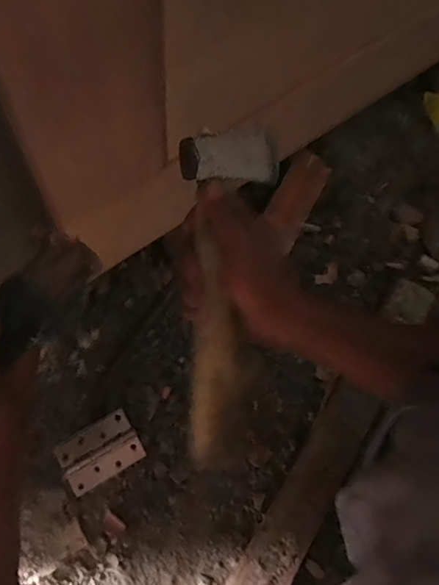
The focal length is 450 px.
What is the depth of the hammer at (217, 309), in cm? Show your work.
Opposite edges: (204, 134), (217, 462)
Real size across the view ≈ 27.2 cm
Apparent size = √((217 − 204)² + (462 − 134)²) = 328 px
Distance from the camera = focal length × real size / apparent size = 450 × 27.2 / 328 = 37.3 cm
